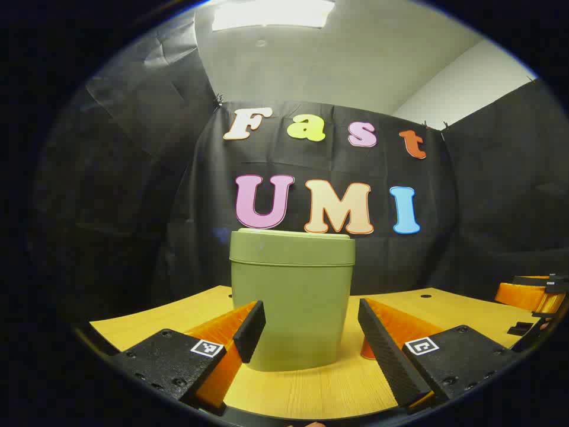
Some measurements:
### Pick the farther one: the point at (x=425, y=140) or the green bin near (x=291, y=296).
The point at (x=425, y=140)

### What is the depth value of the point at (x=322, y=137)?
37.3 in

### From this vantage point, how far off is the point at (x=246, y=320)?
4.4 in

